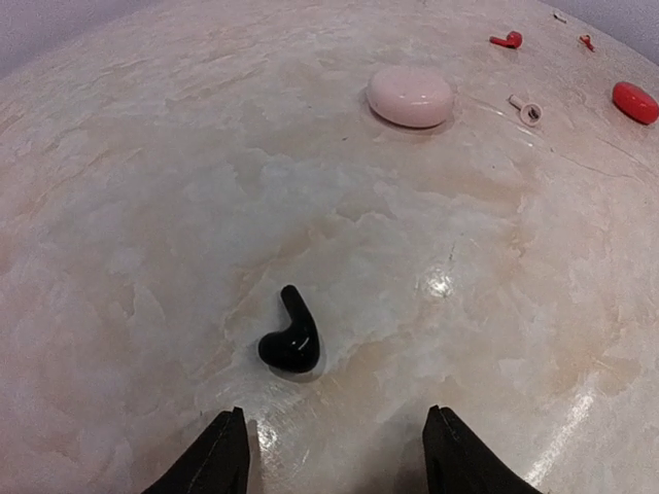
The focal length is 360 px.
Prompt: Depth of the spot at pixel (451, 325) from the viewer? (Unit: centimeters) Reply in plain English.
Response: The camera is separated from the spot at pixel (451, 325) by 11.9 centimeters.

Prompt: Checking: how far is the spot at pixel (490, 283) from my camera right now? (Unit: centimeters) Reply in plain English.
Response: The z-distance from the camera to the spot at pixel (490, 283) is 13.0 centimeters.

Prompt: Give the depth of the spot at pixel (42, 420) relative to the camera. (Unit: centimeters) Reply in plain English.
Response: Measured from the camera, the spot at pixel (42, 420) is 9.2 centimeters away.

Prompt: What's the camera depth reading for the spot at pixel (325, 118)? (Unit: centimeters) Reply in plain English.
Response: The range from the camera to the spot at pixel (325, 118) is 19.1 centimeters.

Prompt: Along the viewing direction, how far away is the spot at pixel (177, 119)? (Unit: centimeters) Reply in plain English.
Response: Seen from the camera, the spot at pixel (177, 119) lies at a depth of 19.4 centimeters.

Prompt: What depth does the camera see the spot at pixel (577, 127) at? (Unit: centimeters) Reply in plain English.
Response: Relative to the camera, the spot at pixel (577, 127) sits at a depth of 20.2 centimeters.

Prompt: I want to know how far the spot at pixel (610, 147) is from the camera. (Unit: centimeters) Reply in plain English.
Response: From the lens, the spot at pixel (610, 147) is about 19.2 centimeters away.

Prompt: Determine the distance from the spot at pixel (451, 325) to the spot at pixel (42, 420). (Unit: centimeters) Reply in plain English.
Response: The spot at pixel (451, 325) and the spot at pixel (42, 420) sit about 15.3 centimeters from each other.

